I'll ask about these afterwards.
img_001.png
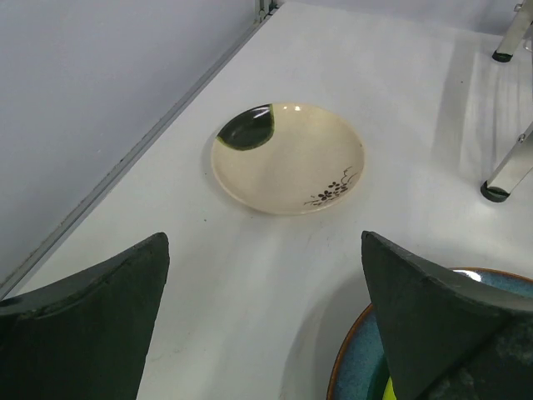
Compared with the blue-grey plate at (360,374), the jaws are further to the left in the image.
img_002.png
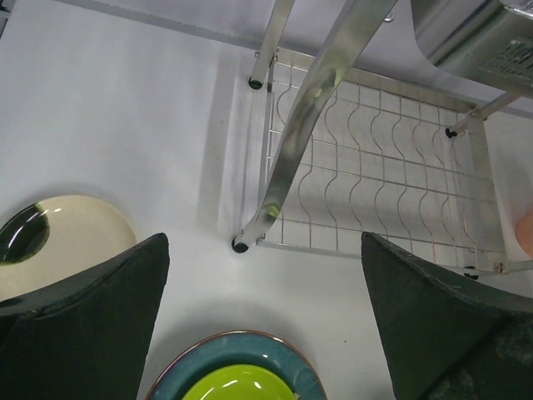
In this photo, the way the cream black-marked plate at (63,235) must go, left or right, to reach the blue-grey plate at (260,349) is right.
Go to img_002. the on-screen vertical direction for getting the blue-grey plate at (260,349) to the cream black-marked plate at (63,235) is up
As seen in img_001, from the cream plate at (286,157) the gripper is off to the left.
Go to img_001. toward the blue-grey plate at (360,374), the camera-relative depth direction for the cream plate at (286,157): closer
